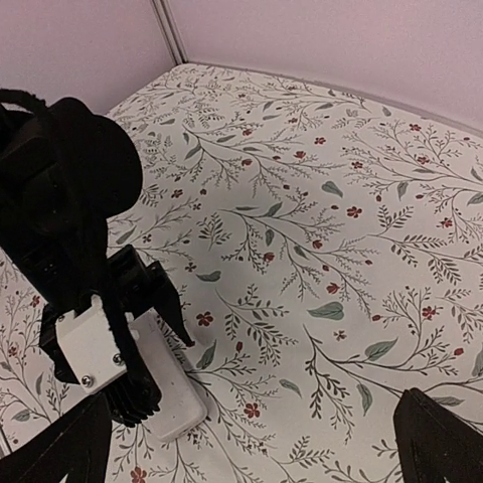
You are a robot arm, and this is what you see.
How much do the fingers need to go left or right to get in line with the flower-printed table cover seen at (x=359, y=252)? Answer in centimeters. Positive means right.
+11.5

How far forward until the jaws are level with the flower-printed table cover seen at (x=359, y=252)? Answer in centimeters.
24.2

